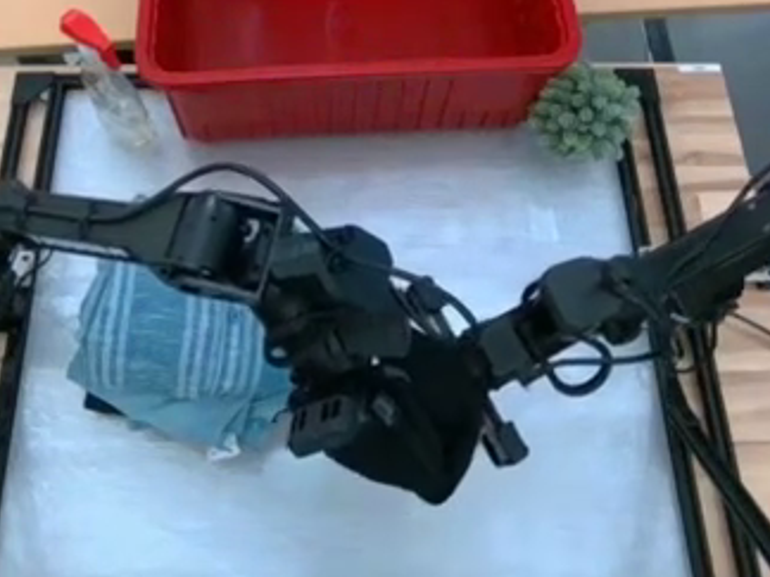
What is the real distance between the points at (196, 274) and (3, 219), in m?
0.176
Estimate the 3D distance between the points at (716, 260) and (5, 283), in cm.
77.1
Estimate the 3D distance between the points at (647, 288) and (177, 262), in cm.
43.6
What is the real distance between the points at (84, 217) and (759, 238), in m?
0.576
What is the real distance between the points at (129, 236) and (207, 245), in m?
0.068
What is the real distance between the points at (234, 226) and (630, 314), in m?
0.387
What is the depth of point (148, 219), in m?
0.577
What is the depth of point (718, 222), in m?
0.684
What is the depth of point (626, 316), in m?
0.704
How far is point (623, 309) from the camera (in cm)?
70.6
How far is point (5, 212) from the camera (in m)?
0.617
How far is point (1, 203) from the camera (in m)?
0.622
